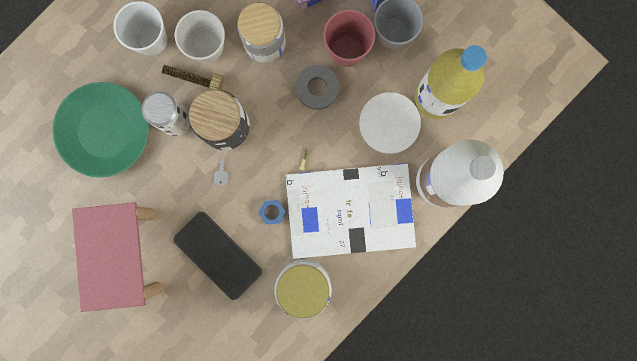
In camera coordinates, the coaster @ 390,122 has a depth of 1.24 m.
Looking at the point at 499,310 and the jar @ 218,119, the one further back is the point at 499,310.
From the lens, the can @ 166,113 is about 1.11 m away.
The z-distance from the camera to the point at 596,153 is 2.12 m.
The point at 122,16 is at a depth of 1.18 m.
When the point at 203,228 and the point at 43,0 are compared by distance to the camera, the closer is the point at 203,228.
